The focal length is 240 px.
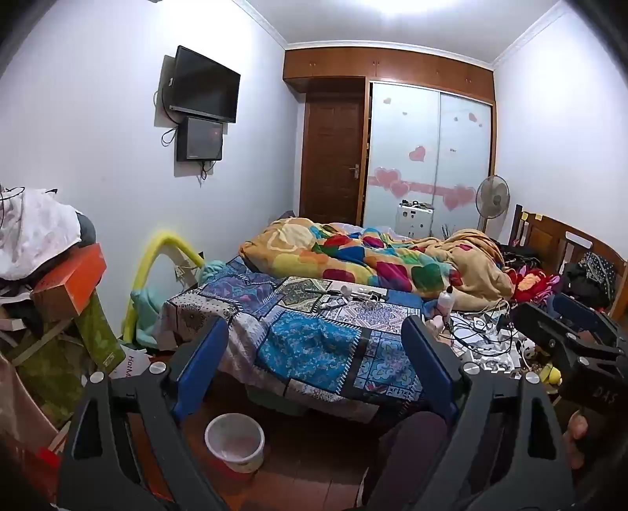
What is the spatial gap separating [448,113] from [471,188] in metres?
0.887

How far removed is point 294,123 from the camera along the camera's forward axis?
3008 millimetres

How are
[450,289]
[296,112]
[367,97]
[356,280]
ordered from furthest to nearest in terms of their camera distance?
[296,112], [367,97], [356,280], [450,289]

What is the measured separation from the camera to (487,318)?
0.824 metres

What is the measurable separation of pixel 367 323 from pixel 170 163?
1.382 meters

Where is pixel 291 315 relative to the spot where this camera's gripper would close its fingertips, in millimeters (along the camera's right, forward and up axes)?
(-74, 609, -159)

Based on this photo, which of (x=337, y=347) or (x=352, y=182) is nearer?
(x=337, y=347)

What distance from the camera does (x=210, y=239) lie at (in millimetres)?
1758

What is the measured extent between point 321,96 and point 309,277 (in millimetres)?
2956

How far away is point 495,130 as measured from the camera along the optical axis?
1902mm

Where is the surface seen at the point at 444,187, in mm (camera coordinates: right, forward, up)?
(1449, 2336, 735)

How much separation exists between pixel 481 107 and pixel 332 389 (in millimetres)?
3079

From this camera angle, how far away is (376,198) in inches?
101.07

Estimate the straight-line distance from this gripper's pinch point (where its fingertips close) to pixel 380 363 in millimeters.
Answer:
573

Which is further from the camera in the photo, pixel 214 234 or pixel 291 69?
pixel 291 69

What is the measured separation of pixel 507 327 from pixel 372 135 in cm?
230.0

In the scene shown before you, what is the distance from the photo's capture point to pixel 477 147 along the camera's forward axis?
207.5 cm

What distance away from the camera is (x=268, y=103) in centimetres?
218.9

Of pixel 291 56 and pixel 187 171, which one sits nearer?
pixel 187 171

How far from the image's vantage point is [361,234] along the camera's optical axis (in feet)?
5.229

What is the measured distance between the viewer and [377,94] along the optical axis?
2185 mm

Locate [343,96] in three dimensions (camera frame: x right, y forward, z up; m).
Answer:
(0.394, 2.801, 2.164)

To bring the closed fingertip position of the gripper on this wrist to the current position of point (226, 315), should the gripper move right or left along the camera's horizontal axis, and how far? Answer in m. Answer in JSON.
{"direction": "left", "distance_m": 0.255}

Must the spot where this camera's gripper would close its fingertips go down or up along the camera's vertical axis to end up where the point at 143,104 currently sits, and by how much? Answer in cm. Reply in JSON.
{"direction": "up", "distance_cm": 83.3}

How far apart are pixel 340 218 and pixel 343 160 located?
2.656 ft

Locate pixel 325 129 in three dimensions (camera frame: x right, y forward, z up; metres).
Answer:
(0.151, 3.028, 1.704)

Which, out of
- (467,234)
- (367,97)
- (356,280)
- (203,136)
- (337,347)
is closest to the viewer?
(337,347)
